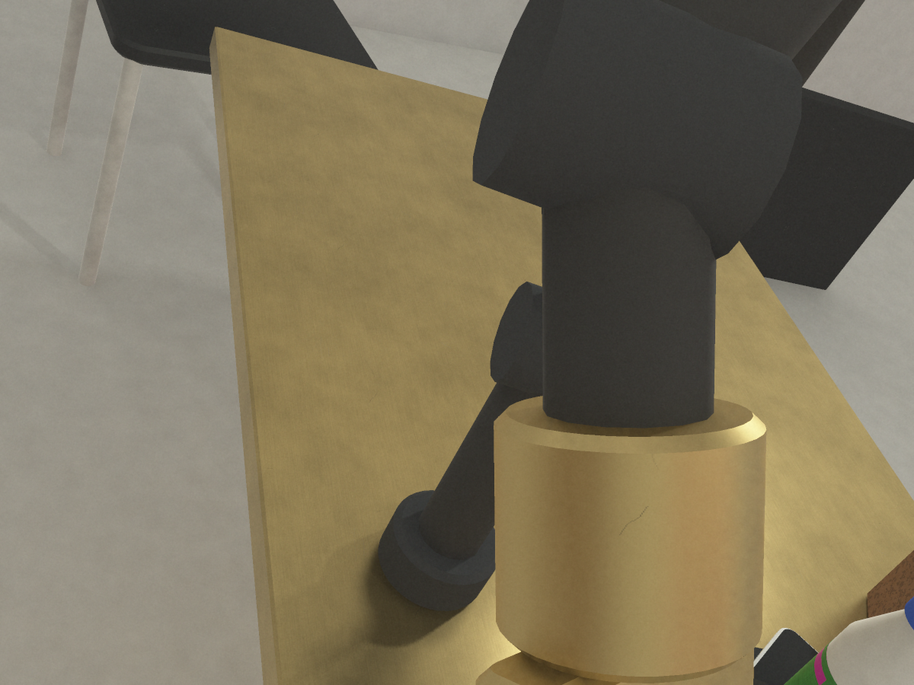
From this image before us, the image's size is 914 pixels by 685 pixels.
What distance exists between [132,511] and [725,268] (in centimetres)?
87.1

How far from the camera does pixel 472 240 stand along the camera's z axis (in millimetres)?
938

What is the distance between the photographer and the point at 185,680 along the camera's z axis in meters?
1.260

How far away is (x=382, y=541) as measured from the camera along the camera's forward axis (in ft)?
2.009

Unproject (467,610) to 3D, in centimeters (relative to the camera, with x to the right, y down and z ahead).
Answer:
(0.6, 16.3, 61.4)

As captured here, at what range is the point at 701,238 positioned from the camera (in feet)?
0.746

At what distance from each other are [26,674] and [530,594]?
3.747ft

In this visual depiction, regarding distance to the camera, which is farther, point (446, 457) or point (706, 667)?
point (446, 457)

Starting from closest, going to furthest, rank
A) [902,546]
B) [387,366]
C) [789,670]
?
[789,670] < [387,366] < [902,546]

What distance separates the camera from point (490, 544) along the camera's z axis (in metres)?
0.613

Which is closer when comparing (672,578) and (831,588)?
(672,578)

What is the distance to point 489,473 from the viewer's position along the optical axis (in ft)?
1.799

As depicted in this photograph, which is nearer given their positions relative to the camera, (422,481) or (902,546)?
(422,481)

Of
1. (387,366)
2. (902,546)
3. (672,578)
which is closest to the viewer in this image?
(672,578)

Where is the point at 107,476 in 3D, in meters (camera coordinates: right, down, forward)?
(-0.499, 0.192, 1.440)

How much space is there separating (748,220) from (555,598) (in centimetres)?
9.5

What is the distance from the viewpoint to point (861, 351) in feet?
8.724

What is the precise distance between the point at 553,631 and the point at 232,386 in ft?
4.907

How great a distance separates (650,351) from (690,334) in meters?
0.011

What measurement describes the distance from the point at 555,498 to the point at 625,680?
1.69 inches

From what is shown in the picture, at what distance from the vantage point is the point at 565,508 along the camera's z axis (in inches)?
8.72

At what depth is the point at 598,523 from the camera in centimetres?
21.8

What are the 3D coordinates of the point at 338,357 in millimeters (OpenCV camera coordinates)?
(-87, 11, 742)
